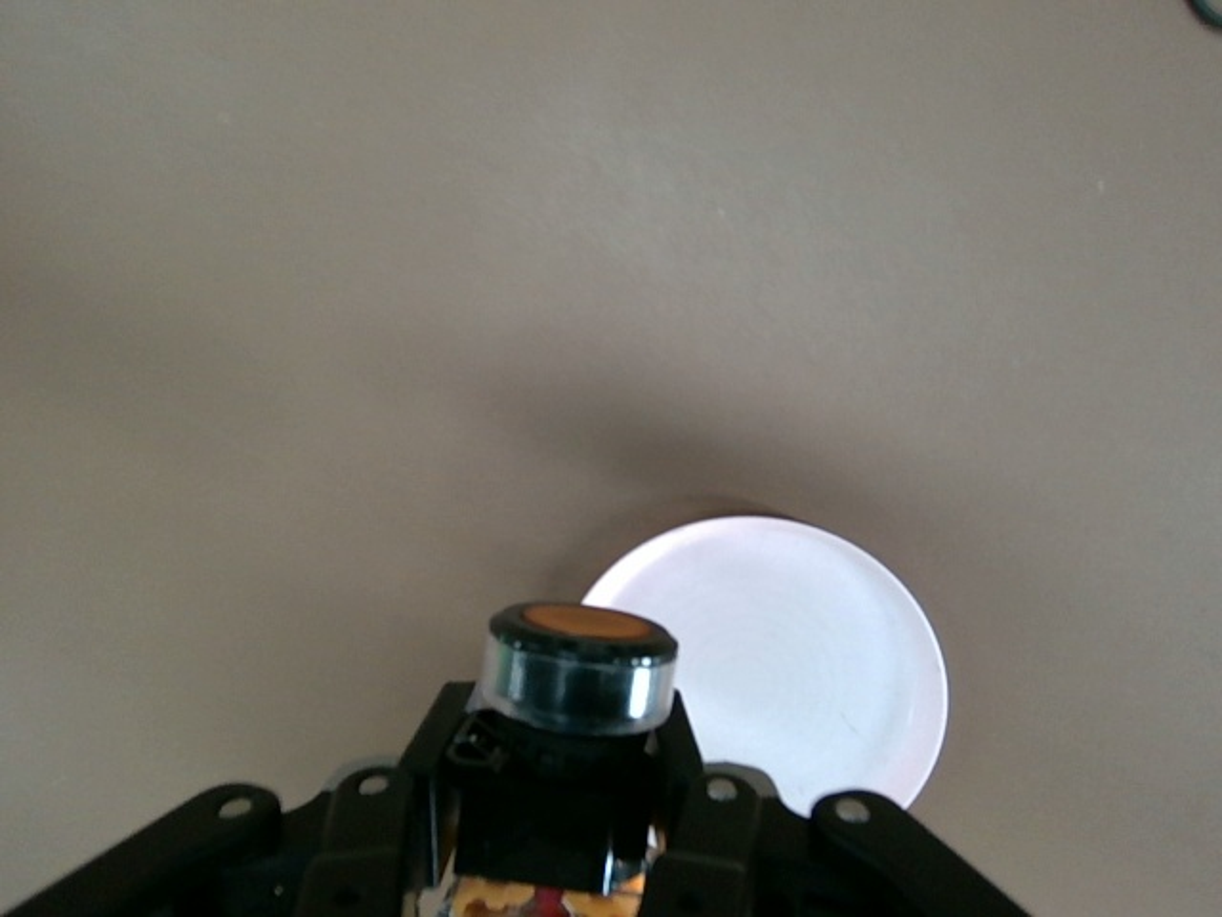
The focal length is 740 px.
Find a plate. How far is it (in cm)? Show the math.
Pixel: (812, 673)
Edges: (690, 524), (907, 805)
Size in the image = √((907 − 690)² + (805 − 524)²) = 355 px
Actual size ≈ 17.8 cm
Depth = focal length × actual size ÷ size in the image = 740 × 17.8 ÷ 355 = 37.1 cm
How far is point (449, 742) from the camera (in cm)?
13.4
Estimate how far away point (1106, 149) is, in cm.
31.1
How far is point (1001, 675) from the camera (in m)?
0.358
